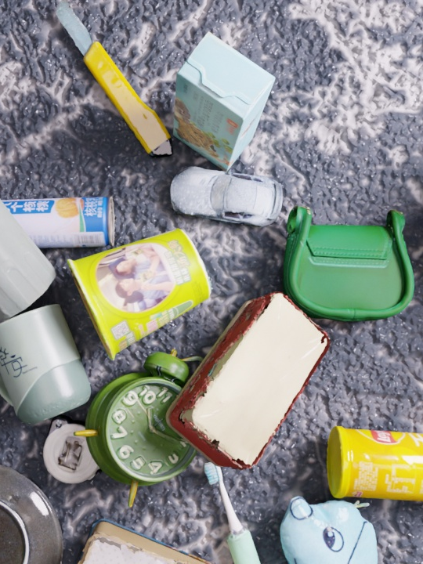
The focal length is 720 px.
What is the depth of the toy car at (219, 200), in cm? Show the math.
Edge pixels: (170, 187), (282, 204)
Real size ≈ 12.2 cm
Apparent size = √((282 - 170)² + (204 - 187)²) = 113 px
Distance from the camera = focal length · real size / apparent size = 720 · 12.2 / 113 = 77.7 cm
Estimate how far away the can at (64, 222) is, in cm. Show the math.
Edge pixels: (5, 206), (113, 203)
Real size ≈ 11.5 cm
Apparent size = √((113 - 5)² + (206 - 203)²) = 108 px
Distance from the camera = focal length · real size / apparent size = 720 · 11.5 / 108 = 76.7 cm
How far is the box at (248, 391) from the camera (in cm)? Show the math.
Edge pixels: (301, 310), (201, 452)
Real size ≈ 17.1 cm
Apparent size = √((301 - 201)² + (452 - 310)²) = 174 px
Distance from the camera = focal length · real size / apparent size = 720 · 17.1 / 174 = 70.8 cm
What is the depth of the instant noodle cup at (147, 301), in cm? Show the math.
Edge pixels: (87, 311), (202, 259)
Real size ≈ 12.9 cm
Apparent size = √((202 - 87)² + (311 - 259)²) = 126 px
Distance from the camera = focal length · real size / apparent size = 720 · 12.9 / 126 = 73.7 cm
